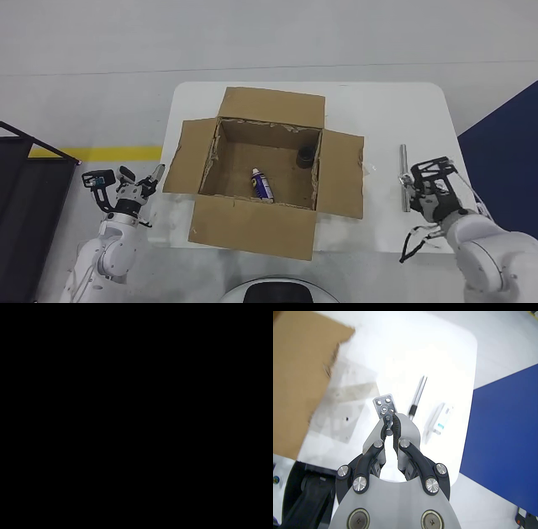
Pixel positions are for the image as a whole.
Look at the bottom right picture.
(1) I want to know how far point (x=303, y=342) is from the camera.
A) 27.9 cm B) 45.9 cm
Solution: A)
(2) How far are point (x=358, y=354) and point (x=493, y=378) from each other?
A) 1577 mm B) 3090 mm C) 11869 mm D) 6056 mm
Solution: A)
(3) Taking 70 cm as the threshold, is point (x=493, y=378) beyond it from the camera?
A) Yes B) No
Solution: A)
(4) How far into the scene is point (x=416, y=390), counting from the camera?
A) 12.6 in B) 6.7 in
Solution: A)
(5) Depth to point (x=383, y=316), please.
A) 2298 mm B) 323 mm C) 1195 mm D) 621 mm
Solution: B)
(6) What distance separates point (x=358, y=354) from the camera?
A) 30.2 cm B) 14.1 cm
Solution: A)
